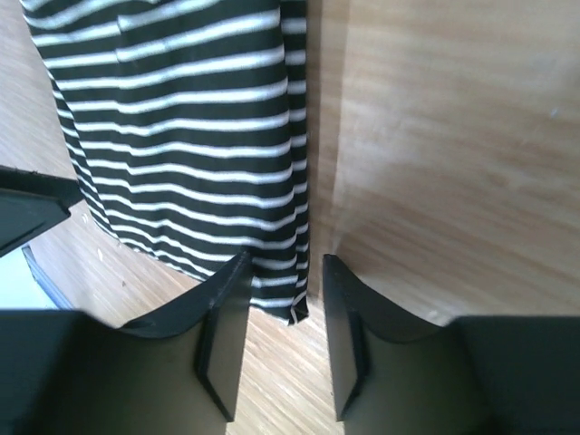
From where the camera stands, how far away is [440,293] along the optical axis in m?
0.122

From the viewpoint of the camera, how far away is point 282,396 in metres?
0.228

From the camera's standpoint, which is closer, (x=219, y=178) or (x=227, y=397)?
(x=227, y=397)

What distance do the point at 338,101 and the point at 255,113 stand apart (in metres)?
0.029

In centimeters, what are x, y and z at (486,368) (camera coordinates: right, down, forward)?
(1.8, 1.4, 3.2)

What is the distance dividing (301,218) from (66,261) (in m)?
0.469

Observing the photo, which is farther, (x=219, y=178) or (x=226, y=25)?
(x=219, y=178)

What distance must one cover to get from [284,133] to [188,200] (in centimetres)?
6.2

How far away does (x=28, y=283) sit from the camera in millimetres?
743

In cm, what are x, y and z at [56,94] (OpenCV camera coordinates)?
(-13.4, -7.0, 20.1)

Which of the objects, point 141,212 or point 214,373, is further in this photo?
point 141,212

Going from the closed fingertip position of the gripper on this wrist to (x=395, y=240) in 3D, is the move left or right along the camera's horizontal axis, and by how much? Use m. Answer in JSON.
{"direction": "right", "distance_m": 0.040}

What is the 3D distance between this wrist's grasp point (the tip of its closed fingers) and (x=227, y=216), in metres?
0.031

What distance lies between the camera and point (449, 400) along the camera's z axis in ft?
0.120

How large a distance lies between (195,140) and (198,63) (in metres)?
0.030

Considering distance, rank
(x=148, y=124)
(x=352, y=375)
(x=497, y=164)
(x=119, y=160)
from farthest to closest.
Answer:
(x=119, y=160) → (x=148, y=124) → (x=497, y=164) → (x=352, y=375)

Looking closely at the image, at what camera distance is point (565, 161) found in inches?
3.37

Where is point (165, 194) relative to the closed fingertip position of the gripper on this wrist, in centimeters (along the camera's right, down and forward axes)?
(-5.8, -2.9, 2.3)

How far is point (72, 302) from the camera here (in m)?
0.578

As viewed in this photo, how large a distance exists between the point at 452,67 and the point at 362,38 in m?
0.028

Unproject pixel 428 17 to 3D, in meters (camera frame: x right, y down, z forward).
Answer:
(0.036, -0.053, 0.093)

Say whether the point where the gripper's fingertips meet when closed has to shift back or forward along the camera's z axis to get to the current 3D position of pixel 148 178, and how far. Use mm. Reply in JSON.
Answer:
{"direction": "forward", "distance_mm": 24}

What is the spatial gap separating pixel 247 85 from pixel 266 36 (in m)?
0.017

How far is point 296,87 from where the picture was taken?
4.81 inches

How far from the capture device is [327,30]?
0.112 m

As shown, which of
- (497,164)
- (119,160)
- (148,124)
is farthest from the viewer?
(119,160)
